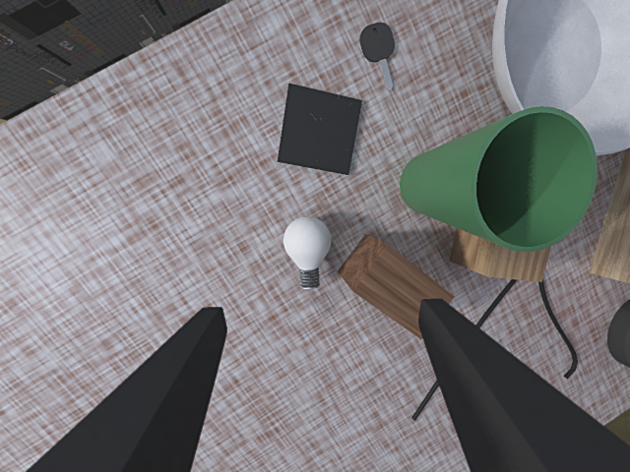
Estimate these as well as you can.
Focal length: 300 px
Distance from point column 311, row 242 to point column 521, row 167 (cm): 15.6cm
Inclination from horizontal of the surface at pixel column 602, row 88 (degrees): 38°
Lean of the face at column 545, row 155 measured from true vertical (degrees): 6°
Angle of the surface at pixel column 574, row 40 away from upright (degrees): 90°
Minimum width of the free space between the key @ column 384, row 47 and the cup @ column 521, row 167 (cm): 6.0cm
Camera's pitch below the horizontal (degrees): 77°
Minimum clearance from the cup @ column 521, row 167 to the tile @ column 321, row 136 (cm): 4.8cm
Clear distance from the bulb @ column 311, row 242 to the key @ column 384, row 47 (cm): 12.4cm
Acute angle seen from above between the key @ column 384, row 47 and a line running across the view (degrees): 71°
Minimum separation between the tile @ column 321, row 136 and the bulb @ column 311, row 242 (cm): 4.1cm
